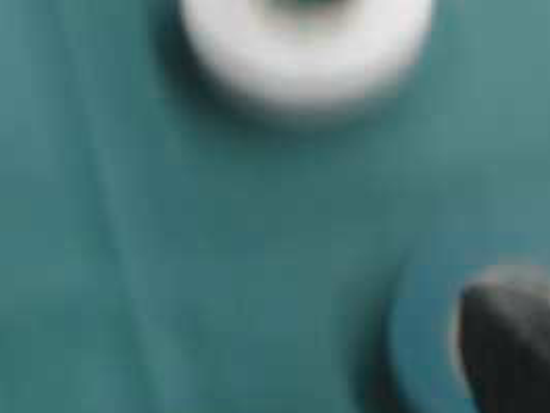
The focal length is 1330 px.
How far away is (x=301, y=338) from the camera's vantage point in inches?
15.12

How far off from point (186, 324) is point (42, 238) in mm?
51

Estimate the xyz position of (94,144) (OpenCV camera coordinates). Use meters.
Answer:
(-0.055, -0.019, 0.407)

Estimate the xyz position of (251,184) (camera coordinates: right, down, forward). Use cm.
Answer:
(-0.7, -0.7, 40.2)

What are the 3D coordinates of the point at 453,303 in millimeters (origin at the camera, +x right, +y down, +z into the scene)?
(50, 27, 373)

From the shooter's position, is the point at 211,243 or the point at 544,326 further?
the point at 211,243

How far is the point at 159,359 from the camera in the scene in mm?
381

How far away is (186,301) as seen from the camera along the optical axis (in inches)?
15.27

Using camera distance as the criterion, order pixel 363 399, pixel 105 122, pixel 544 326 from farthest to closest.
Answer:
pixel 105 122, pixel 363 399, pixel 544 326

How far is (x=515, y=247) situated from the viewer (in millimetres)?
381

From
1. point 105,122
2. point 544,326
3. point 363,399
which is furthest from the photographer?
point 105,122

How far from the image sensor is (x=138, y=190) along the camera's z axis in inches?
15.79

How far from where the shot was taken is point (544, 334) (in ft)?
0.455

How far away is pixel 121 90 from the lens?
1.358 ft

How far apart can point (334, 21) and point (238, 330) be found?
97 mm

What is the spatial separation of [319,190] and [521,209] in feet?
0.198

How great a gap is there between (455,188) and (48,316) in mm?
127

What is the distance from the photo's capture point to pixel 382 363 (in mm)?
381

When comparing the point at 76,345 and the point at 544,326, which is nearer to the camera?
the point at 544,326

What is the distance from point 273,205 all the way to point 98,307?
6.1cm

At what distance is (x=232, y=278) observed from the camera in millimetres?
391

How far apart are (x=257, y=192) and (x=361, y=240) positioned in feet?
0.114

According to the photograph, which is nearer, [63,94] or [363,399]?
[363,399]
